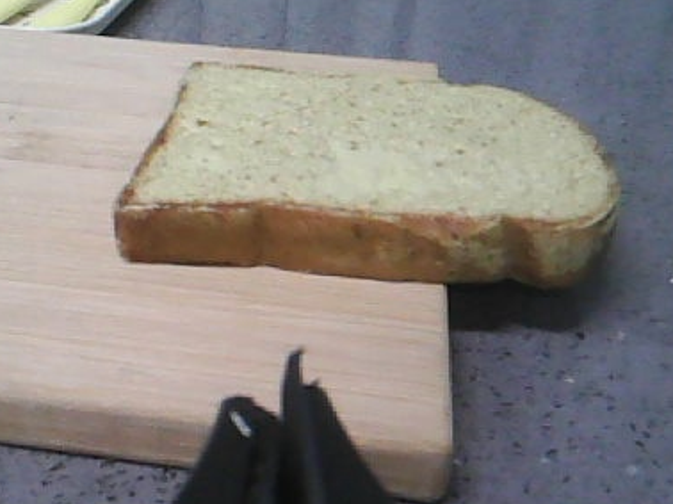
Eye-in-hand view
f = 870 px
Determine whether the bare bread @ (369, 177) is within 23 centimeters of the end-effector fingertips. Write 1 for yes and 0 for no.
1
